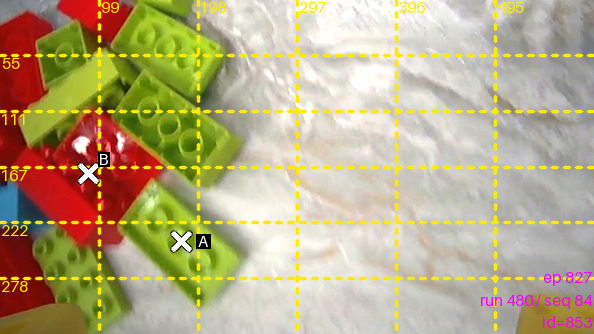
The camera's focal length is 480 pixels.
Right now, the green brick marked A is 15.9 centimetres from the gripper tips.
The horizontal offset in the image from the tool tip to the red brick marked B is 11.0 centimetres left.
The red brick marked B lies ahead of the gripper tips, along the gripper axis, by 14.9 centimetres.
